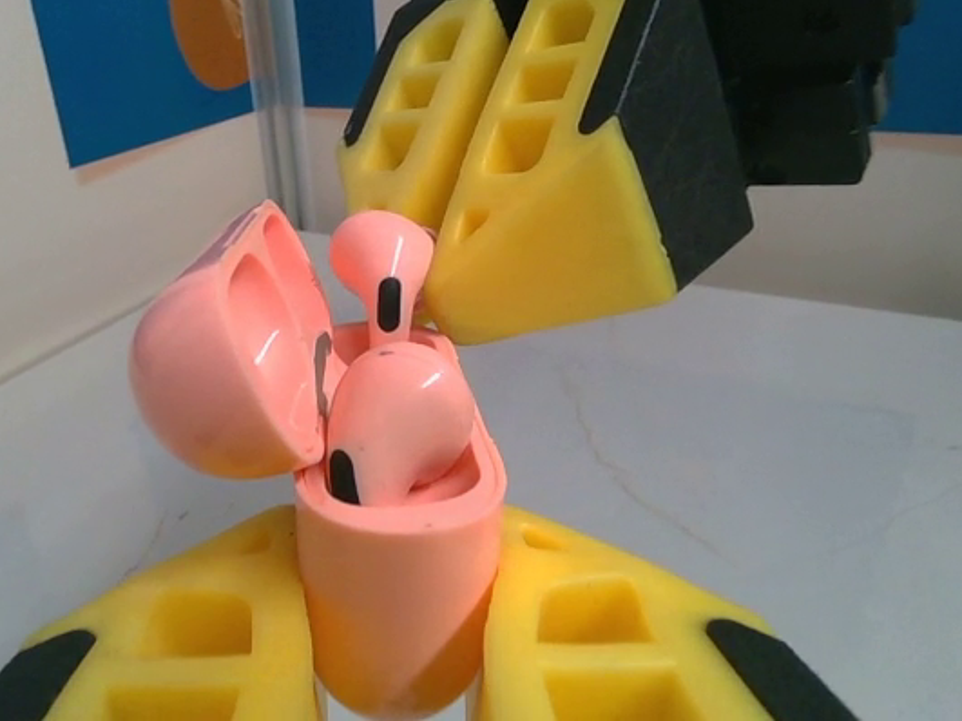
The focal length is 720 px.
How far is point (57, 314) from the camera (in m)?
0.599
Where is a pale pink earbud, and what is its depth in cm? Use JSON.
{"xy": [401, 417], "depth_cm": 6.8}
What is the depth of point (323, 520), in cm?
6.3
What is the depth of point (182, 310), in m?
0.062
